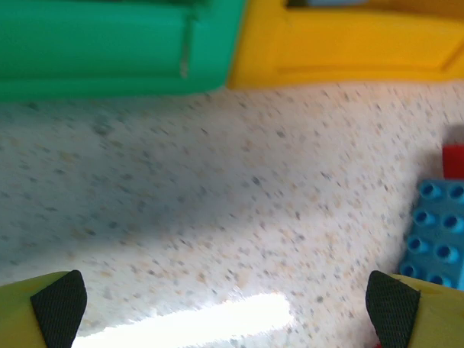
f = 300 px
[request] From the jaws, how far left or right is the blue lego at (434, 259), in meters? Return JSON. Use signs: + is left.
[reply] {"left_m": -0.112}
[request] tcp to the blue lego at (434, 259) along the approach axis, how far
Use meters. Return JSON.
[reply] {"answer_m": 0.056}
